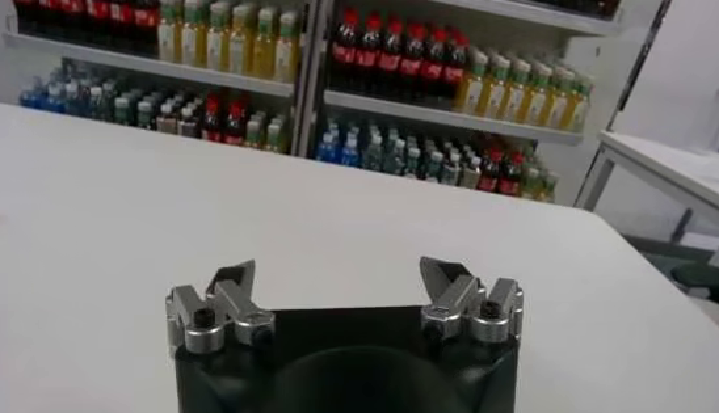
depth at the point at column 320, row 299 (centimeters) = 37.0
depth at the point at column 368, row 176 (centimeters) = 62.4
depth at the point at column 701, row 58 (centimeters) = 191.7
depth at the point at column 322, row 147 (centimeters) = 144.7
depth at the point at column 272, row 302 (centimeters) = 35.4
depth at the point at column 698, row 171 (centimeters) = 106.3
